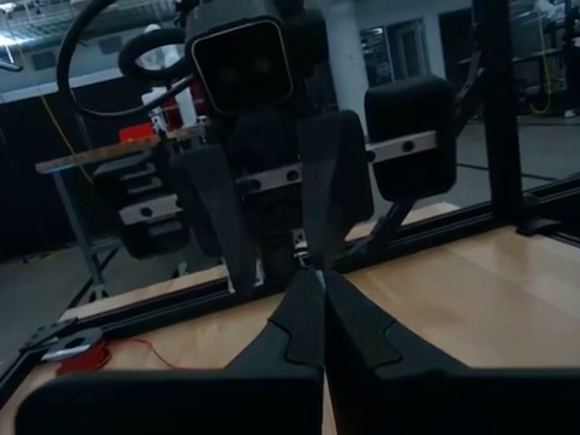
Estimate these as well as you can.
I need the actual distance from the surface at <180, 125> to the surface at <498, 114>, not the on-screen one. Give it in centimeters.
234.4
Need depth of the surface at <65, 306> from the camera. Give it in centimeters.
275.0
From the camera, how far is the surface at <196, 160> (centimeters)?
18.4
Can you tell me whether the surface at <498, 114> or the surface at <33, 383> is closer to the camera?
surface at <33, 383>
